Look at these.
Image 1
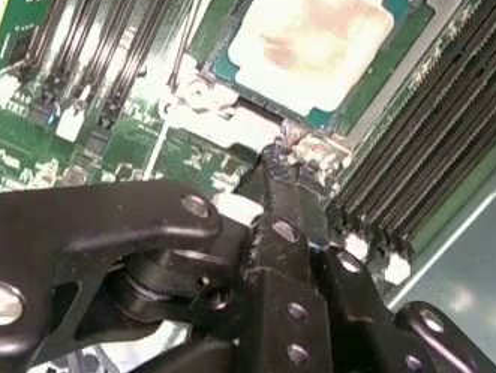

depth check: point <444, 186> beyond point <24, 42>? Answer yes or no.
yes
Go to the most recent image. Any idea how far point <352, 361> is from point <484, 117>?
approximately 0.14 meters
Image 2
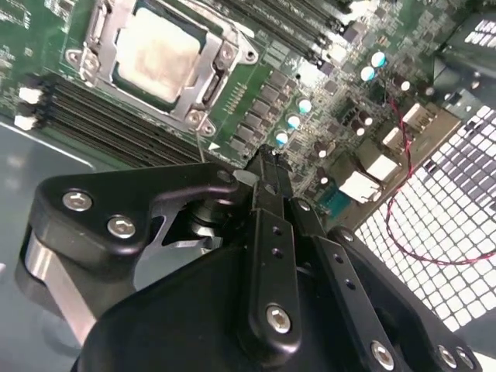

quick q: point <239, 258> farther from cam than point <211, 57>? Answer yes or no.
no
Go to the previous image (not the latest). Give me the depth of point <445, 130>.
approximately 0.22 meters
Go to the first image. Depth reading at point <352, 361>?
approximately 0.10 meters
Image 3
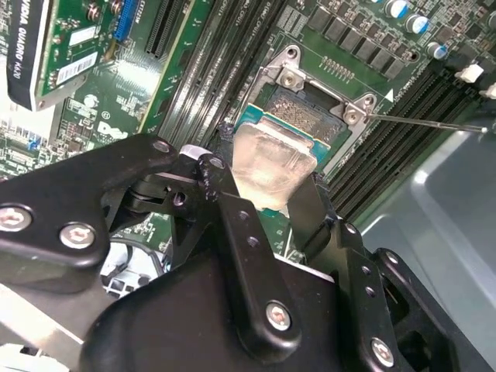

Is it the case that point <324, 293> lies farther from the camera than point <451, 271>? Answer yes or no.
no
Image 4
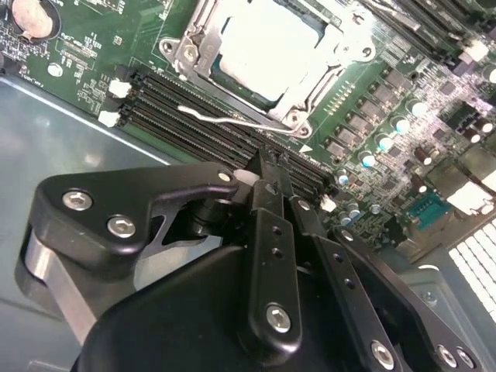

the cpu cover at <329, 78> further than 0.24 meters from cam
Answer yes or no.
no
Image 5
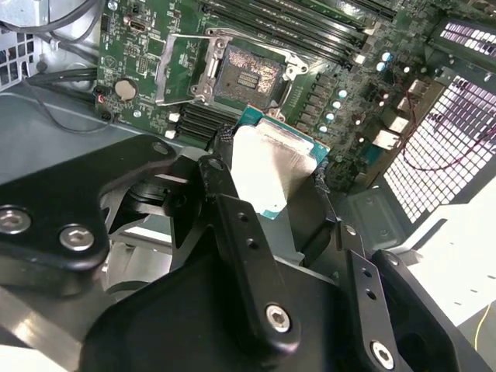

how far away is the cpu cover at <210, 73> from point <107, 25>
approximately 0.10 meters
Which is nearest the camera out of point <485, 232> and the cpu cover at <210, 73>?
the cpu cover at <210, 73>
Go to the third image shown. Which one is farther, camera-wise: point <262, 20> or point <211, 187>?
point <262, 20>
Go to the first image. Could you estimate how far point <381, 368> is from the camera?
approximately 0.09 meters
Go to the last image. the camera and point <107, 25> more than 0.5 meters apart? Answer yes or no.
no
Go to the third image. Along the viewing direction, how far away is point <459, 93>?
approximately 0.18 meters
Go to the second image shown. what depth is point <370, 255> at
approximately 0.11 meters
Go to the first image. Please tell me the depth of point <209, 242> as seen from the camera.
approximately 0.11 meters
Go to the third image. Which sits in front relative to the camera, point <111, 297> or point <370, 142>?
point <111, 297>
